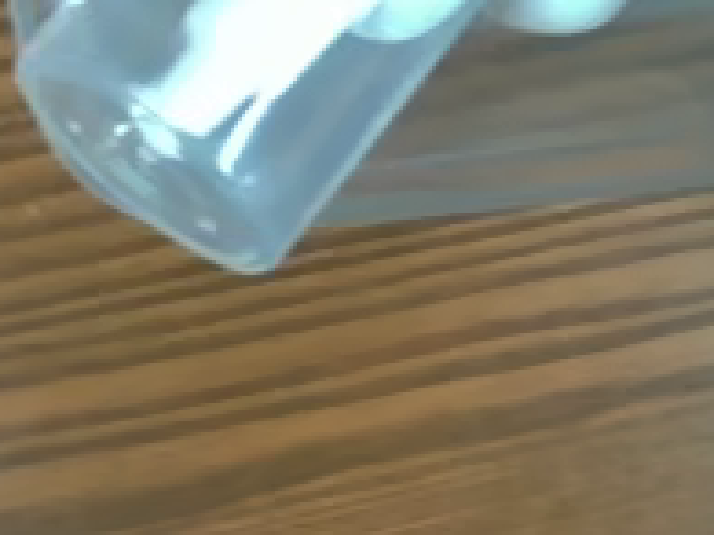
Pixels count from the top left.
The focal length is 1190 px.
Point [532, 148] is at a depth of 24.8 cm.
The estimated depth of point [346, 108] from the camera is 11.3 cm.
In camera coordinates, point [616, 185] has a depth of 25.6 cm.
Comparing point [616, 86] and point [140, 525], the more distant object is point [140, 525].
